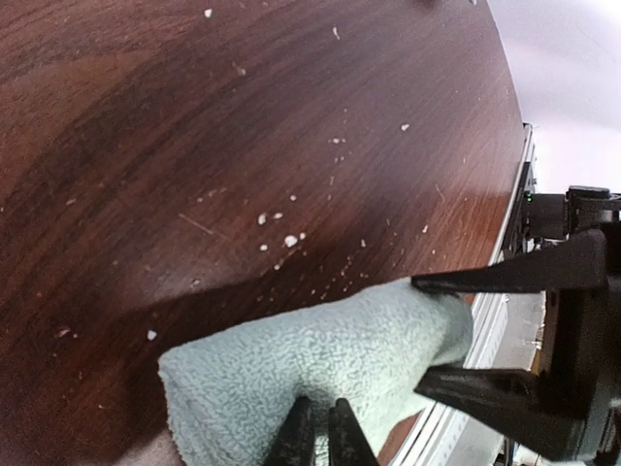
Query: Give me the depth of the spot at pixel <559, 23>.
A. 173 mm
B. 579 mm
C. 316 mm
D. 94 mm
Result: C
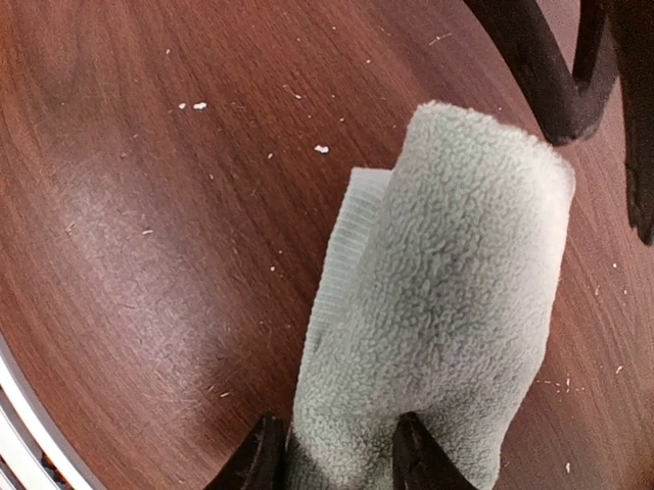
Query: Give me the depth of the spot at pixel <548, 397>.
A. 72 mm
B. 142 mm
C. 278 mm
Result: B
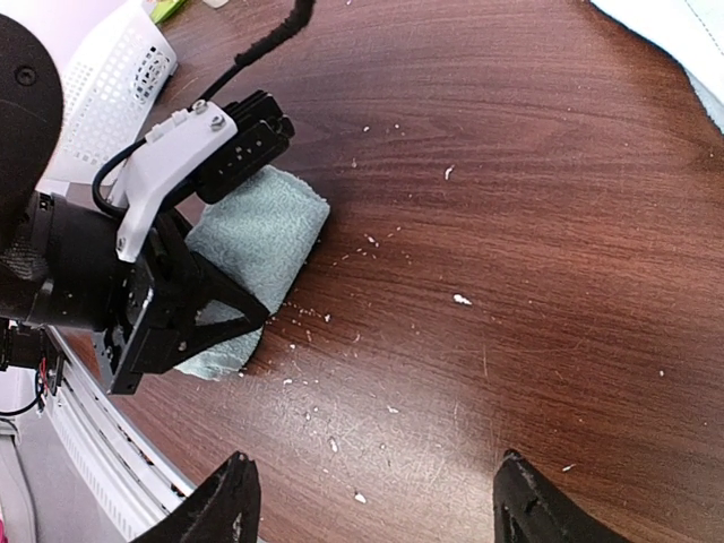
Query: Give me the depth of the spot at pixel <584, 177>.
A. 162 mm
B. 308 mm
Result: A
